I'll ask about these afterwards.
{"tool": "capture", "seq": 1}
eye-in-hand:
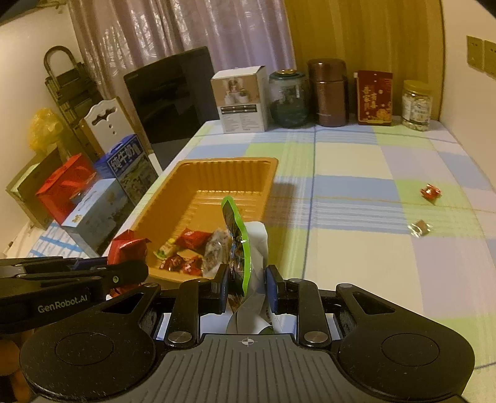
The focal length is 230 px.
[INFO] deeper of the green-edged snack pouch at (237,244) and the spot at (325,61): The spot at (325,61)
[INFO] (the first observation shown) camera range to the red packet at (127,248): 6.9 inches
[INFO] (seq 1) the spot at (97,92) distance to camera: 66.9 inches
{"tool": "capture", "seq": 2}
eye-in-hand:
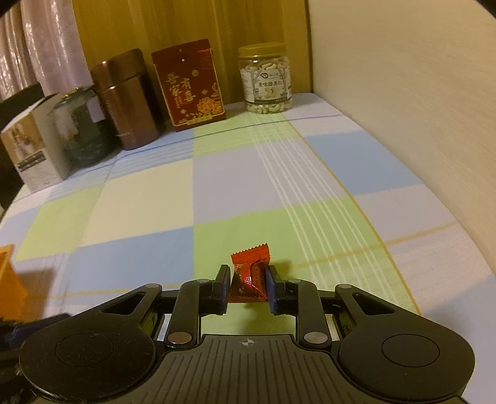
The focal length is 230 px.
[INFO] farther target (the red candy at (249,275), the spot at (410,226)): The spot at (410,226)
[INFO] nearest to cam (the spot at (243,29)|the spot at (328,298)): The spot at (328,298)
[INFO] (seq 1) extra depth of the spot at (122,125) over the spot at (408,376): 50.5 inches
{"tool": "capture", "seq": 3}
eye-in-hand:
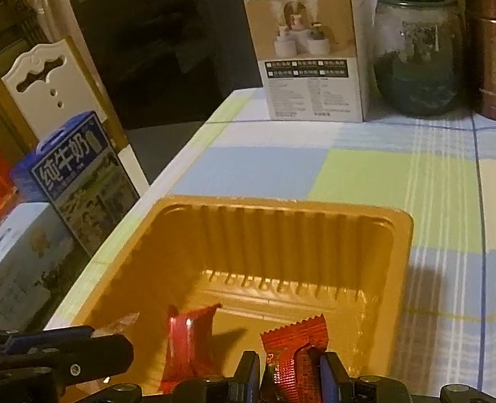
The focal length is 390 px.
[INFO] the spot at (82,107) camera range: 53.2 inches
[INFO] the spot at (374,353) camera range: 7.4 inches
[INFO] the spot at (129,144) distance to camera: 39.3 inches
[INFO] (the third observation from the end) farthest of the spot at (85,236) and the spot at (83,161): The spot at (83,161)
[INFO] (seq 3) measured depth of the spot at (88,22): 31.3 inches
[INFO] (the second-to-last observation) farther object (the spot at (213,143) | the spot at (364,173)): The spot at (213,143)
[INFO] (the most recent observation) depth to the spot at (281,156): 19.1 inches
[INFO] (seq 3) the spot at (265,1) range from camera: 17.7 inches
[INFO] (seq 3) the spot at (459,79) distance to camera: 17.8 inches
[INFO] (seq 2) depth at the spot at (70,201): 13.2 inches
